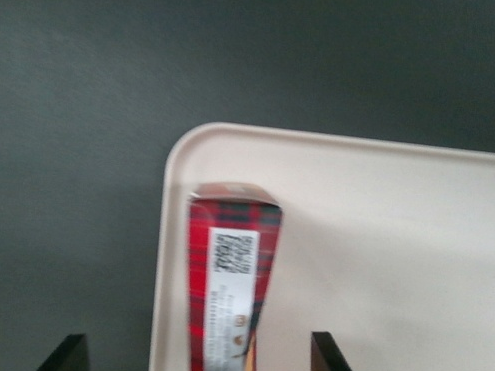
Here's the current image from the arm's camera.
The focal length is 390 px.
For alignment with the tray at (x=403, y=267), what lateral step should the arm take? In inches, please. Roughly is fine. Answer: Right: 5in.
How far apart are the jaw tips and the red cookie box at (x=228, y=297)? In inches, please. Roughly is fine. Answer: 1in.
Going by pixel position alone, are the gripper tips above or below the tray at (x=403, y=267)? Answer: Below.
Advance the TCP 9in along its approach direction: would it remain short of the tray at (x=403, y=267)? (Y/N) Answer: N.
